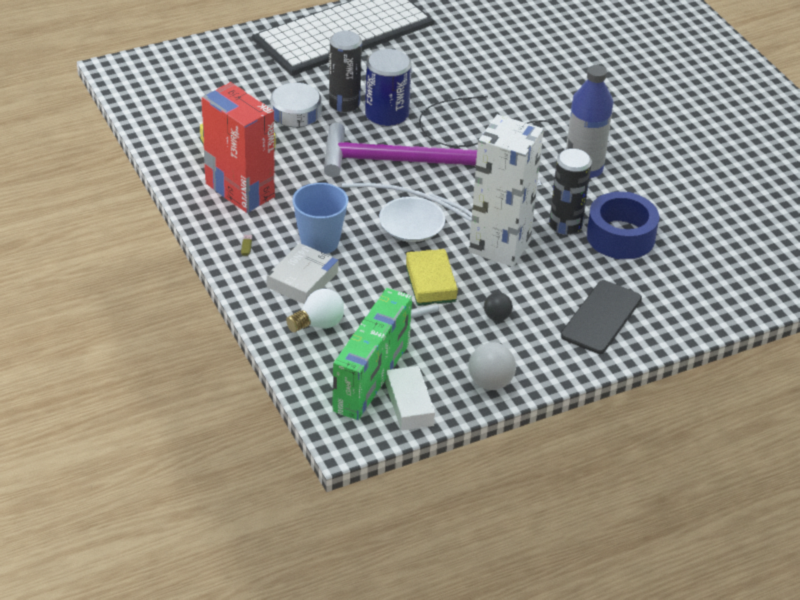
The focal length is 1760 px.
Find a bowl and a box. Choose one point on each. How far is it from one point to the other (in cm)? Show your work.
Bowl: pixel (412, 219), depth ≈ 275.0 cm
Box: pixel (238, 147), depth ≈ 267.6 cm
Offset across the image ≈ 28.5 cm
Depth offset = 275.0 − 267.6 = 7.4 cm
Straight-line distance = √(offset across the image² + depth offset²) = √(28.5² + 7.4²) = 29.4 cm
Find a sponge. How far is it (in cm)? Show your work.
Position in the image: (431, 277)
Edges: (411, 282), (451, 271)
Span in the image = √((451 − 411)² + (282 − 271)²) = 41 px
Real span ≈ 6.3 cm
Distance = focal length × real span / span in the image = 1760 × 6.3 / 41 = 270.4 cm
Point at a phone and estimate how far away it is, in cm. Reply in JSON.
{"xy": [601, 317], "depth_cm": 259.4}
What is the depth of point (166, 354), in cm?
347.6
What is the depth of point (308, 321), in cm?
252.9
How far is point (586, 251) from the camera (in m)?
2.715
